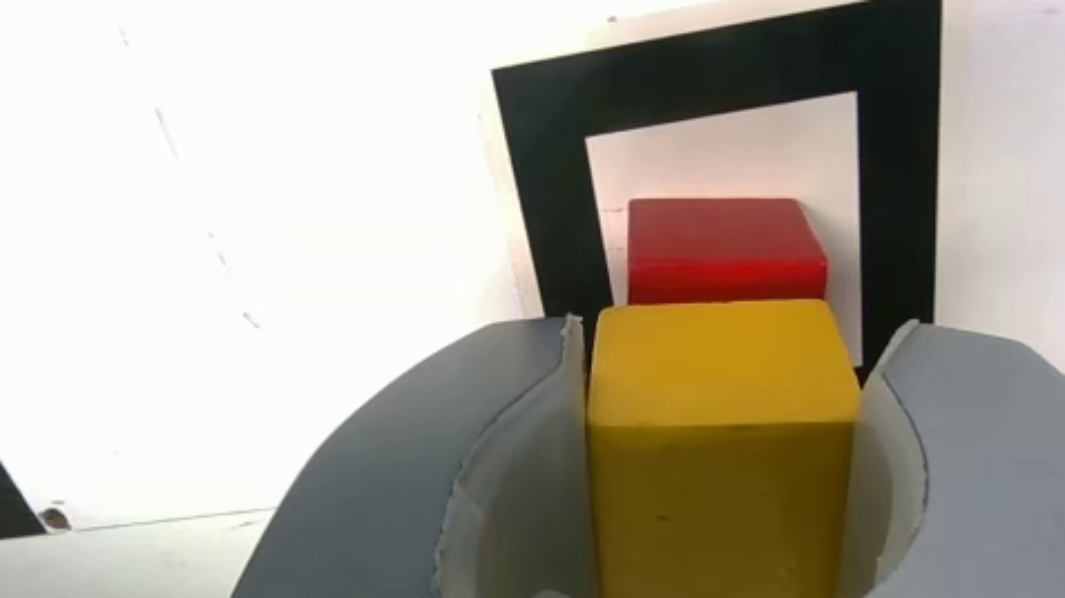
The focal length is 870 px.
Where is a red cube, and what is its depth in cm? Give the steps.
Pixel: (695, 251)
Endpoints: (628, 251), (822, 251)
Apparent size = 822 - 628 = 194 px
Real size ≈ 3.9 cm
Depth = focal length × real size / apparent size = 870 × 3.9 / 194 = 17.5 cm
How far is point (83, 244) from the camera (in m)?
0.220
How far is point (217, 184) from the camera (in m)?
0.210
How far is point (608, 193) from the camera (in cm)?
20.7
